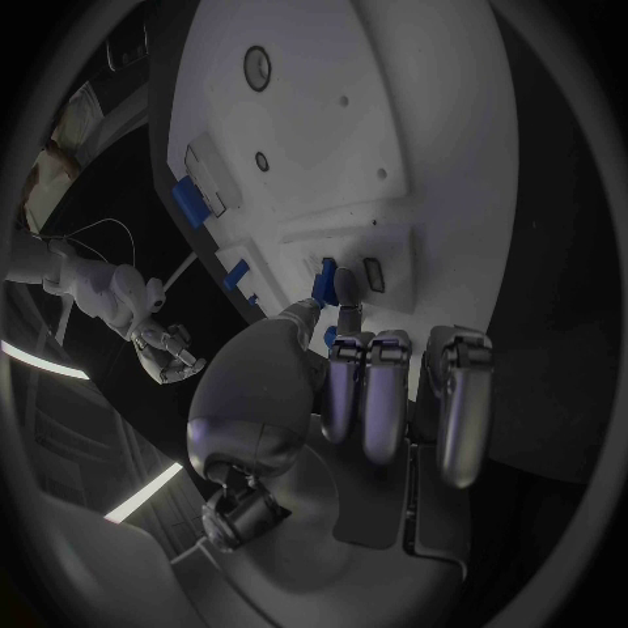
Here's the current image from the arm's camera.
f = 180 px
the point at (306, 187) z-depth (cm) = 10
the point at (215, 230) z-depth (cm) = 26
the point at (356, 250) z-depth (cm) = 11
the point at (335, 215) z-depth (cm) = 11
the point at (420, 178) z-depth (cm) = 7
